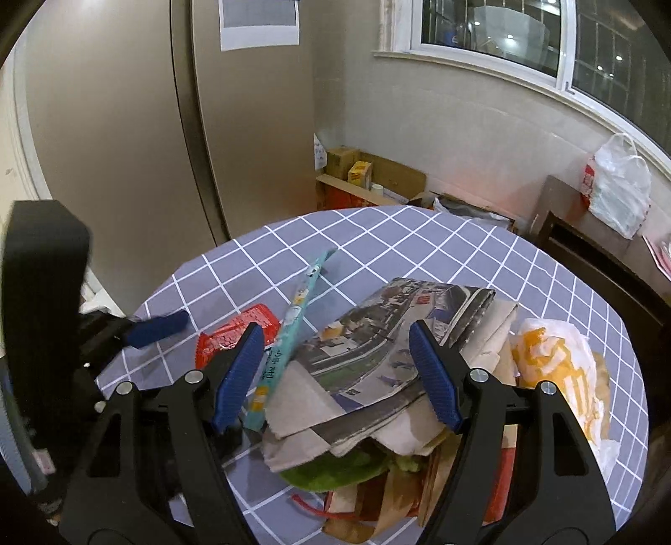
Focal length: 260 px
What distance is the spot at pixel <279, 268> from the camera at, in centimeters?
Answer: Approximately 23 centimeters.
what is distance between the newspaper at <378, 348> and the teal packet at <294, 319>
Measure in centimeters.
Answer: Approximately 6 centimeters.
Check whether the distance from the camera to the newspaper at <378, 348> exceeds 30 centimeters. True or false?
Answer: False.
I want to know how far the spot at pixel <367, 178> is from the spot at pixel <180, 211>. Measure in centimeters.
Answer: Approximately 81 centimeters.
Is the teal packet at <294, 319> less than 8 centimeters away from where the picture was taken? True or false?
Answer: False.
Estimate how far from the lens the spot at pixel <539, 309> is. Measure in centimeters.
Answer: Approximately 19 centimeters.
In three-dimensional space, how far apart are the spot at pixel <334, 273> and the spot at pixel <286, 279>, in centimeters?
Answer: Approximately 4 centimeters.
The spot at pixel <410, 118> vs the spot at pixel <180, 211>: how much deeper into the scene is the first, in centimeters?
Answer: Approximately 33 centimeters.
